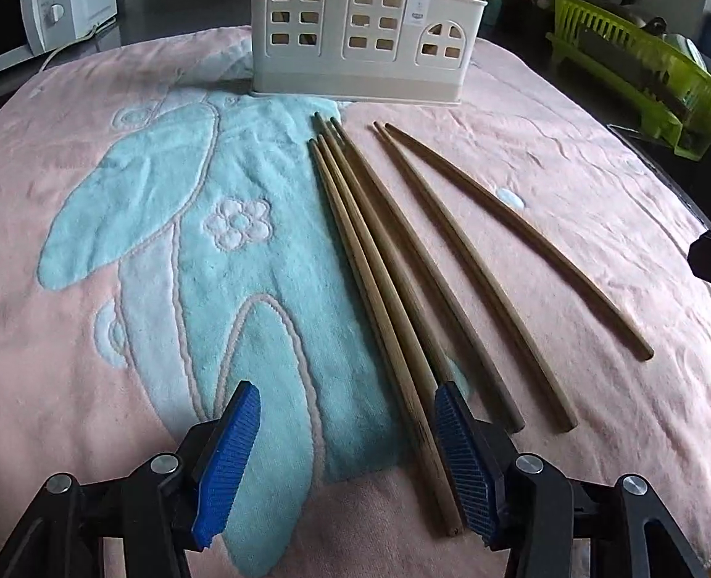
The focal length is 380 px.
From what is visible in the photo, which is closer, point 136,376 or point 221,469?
point 221,469

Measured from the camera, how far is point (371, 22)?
24.4 cm

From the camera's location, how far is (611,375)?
157 millimetres

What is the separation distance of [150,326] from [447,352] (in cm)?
12.8

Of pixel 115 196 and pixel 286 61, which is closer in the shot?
pixel 115 196

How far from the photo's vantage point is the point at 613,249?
220 mm

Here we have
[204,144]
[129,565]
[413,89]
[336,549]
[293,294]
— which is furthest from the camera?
[413,89]

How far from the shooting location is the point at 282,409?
0.440 ft

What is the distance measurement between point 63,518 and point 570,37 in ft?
3.17

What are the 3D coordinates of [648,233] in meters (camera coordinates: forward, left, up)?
(0.244, -0.242, 0.046)

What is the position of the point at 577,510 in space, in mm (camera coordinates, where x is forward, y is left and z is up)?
(63, -49, -49)

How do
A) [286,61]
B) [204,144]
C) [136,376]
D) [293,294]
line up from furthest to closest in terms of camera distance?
[286,61] → [204,144] → [293,294] → [136,376]

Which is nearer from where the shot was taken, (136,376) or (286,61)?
(136,376)

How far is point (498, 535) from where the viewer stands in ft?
0.20

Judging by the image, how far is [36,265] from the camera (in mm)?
154

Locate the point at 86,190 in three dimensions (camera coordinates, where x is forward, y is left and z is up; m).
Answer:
(0.194, 0.172, 0.064)

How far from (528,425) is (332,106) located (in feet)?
0.86

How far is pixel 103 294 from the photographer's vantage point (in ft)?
0.50

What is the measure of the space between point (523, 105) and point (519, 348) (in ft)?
1.05

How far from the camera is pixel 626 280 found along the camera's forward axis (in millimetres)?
203

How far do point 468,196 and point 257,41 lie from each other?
0.21 metres

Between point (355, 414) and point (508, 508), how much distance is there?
0.08m

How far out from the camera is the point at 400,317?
16.1cm
